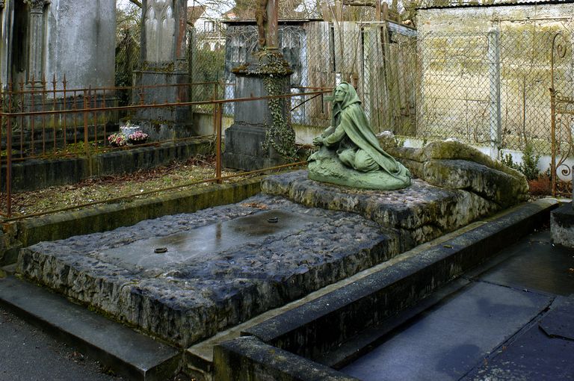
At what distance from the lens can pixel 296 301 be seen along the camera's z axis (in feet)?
16.8

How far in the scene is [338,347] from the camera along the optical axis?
4621mm

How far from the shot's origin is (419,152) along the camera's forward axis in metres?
8.14

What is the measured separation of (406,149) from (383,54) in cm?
449

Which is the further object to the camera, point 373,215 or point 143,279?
point 373,215

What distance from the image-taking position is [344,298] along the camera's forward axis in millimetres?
4730

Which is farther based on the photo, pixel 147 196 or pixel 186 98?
pixel 186 98

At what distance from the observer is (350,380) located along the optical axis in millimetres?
3480

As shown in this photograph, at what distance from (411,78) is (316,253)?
746 cm

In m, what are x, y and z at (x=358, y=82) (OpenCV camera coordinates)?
(1.32, -2.00, 12.30)

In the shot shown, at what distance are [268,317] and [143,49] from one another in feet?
31.2

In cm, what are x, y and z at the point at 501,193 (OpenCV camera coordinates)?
(254, 4, 786)

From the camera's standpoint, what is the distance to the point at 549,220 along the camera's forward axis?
7.90 m

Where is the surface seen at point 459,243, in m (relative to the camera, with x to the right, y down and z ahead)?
(1.61, 0.49, 6.23)

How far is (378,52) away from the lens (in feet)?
40.8

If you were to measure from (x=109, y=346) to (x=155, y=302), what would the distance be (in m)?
0.41

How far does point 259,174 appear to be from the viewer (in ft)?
32.7

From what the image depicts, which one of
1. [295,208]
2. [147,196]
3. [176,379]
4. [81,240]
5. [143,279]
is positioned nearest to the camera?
[176,379]

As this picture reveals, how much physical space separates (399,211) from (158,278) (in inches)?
102

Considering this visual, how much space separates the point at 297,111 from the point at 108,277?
8.54 metres

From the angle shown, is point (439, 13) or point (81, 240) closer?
point (81, 240)

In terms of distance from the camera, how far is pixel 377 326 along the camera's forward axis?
499cm

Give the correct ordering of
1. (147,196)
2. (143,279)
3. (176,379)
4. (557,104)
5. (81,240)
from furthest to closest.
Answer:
(557,104)
(147,196)
(81,240)
(143,279)
(176,379)
